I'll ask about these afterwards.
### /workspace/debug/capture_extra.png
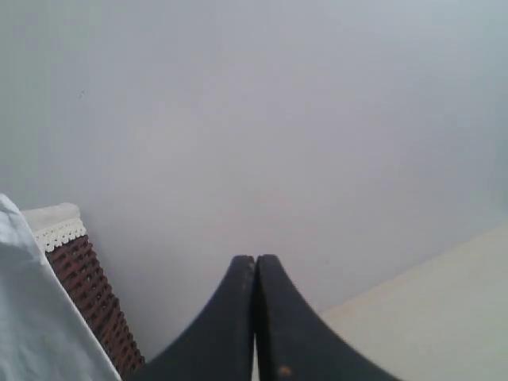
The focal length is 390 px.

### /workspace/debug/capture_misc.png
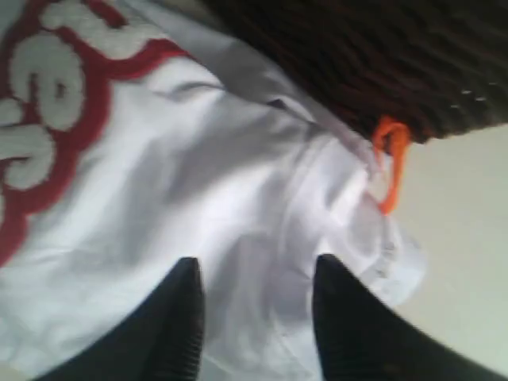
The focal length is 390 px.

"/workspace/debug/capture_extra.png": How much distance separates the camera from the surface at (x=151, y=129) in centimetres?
Maybe 63.5 centimetres.
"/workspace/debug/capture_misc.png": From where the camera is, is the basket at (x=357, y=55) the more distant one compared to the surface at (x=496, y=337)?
no
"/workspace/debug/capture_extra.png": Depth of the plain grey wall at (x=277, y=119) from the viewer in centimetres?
Roughly 65.0 centimetres.
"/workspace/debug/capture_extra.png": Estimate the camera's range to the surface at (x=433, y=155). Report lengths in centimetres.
About 67.8 centimetres.
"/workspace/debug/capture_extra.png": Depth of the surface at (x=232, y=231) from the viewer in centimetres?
Around 66.2 centimetres.
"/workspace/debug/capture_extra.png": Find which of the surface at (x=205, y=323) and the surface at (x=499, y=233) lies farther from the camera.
Probably the surface at (x=499, y=233).
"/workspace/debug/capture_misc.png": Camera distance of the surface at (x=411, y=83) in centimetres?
Around 15.8 centimetres.
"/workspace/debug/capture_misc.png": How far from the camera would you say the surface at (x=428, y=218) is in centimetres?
Approximately 24.5 centimetres.
